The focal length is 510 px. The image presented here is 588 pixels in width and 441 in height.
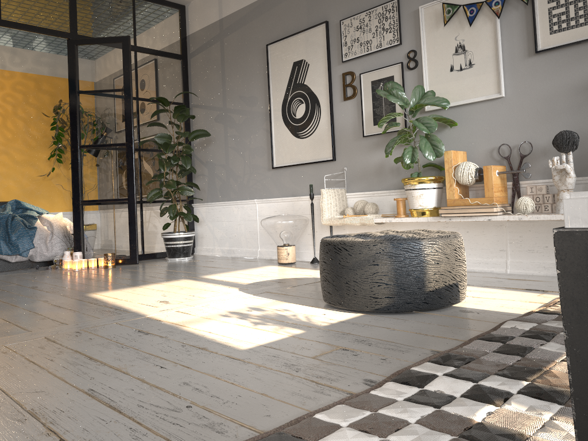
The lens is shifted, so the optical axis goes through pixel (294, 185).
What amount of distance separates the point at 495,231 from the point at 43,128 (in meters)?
6.56

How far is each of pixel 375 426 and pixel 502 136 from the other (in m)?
2.72

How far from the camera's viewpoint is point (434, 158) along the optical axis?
3382 mm

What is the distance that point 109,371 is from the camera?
1662 millimetres

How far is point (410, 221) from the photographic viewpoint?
11.6ft

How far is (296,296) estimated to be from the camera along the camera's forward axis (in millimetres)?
2876

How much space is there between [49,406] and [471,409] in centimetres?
109

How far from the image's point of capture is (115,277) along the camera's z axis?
4181 mm

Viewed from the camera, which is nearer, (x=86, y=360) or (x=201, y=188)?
(x=86, y=360)

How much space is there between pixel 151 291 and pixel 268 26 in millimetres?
2949

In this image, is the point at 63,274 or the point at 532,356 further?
the point at 63,274

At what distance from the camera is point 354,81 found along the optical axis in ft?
14.0

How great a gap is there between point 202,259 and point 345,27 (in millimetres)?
2738

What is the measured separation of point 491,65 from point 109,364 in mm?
2937

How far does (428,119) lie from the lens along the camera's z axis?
11.0ft

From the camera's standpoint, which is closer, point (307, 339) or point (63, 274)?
point (307, 339)

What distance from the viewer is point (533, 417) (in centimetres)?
111

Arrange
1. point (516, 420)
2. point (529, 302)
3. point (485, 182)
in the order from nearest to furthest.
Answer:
1. point (516, 420)
2. point (529, 302)
3. point (485, 182)

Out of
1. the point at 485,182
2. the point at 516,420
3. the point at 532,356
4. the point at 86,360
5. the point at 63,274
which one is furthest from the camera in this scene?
the point at 63,274

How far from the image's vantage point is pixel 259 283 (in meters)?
3.41

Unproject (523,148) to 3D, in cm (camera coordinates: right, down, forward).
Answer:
(148, -24, 328)

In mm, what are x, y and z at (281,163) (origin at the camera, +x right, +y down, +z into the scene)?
(-119, -211, 4900)

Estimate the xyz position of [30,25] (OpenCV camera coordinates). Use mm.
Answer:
(-2545, -1546, 4900)
